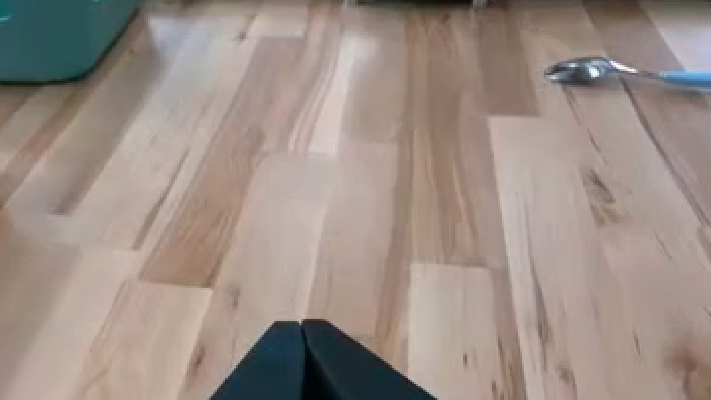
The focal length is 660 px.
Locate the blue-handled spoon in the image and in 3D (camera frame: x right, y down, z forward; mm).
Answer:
(689,78), at (208, -76, 461)

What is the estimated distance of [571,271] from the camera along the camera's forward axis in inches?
12.43

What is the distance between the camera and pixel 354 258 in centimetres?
31.6

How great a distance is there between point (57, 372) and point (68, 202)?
0.403 feet

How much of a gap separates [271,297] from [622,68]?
1.018ft

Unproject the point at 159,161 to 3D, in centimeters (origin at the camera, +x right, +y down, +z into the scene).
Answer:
(-11.6, -2.3, 37.9)

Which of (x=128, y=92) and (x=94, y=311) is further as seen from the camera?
(x=128, y=92)

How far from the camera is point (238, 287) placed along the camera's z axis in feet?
0.976

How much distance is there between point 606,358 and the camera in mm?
275

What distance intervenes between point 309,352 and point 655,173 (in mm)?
337

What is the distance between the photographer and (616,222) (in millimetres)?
346

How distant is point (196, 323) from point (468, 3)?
0.405 metres

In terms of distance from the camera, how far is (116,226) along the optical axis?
328mm

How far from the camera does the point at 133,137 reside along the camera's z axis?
0.400 m

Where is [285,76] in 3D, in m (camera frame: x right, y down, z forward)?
(-0.051, -0.087, 0.471)

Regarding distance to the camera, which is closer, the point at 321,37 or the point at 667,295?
the point at 667,295

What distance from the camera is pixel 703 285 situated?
31.2cm

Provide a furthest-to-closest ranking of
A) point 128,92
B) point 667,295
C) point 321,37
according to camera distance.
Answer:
point 321,37 → point 128,92 → point 667,295
